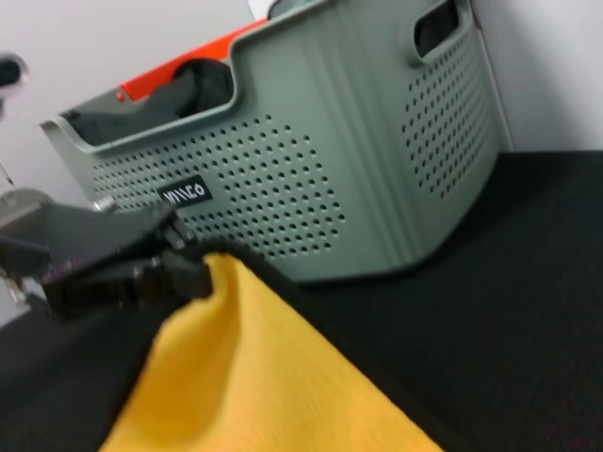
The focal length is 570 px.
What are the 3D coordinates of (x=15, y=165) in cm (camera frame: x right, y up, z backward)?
(-34.0, 7.3, -67.1)

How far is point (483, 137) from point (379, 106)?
166 millimetres

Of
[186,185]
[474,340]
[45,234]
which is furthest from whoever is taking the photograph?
[186,185]

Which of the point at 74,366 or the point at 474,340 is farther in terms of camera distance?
the point at 74,366

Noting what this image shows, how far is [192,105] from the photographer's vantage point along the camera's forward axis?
0.49 metres

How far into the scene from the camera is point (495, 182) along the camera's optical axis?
498mm

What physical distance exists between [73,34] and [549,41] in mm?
529

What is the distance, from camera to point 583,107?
48.4 cm

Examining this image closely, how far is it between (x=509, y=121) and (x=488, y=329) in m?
0.28

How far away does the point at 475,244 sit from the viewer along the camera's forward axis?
41.6cm

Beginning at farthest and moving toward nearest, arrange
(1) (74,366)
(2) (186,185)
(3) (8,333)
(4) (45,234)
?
(3) (8,333) > (1) (74,366) > (2) (186,185) > (4) (45,234)

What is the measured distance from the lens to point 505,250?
39.3 cm

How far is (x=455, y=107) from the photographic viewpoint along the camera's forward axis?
435mm

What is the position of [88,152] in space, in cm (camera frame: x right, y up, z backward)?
(-18.0, 6.2, -47.1)

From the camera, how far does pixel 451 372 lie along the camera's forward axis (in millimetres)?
308

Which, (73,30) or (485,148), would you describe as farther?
(73,30)

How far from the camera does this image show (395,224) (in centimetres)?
39.5

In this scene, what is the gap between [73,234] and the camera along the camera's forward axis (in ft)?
1.22

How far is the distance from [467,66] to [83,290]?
0.33m

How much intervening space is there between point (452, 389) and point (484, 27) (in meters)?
0.35

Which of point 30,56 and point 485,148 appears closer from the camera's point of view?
point 485,148

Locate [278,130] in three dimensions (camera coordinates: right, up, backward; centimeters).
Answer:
(-1.9, 6.4, -37.3)

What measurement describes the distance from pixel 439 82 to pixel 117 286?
0.26 metres
